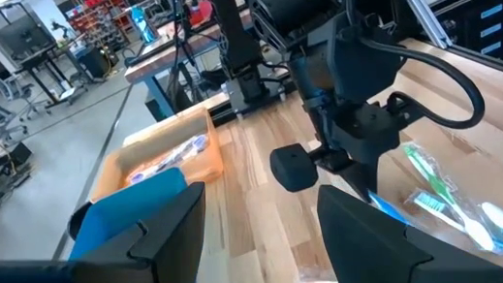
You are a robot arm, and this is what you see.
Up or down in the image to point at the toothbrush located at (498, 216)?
The gripper should go down.

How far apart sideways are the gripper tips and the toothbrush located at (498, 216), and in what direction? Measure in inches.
Just about 9.8 in right.

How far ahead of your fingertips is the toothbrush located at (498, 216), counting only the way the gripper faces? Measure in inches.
Looks like 6.8 in.

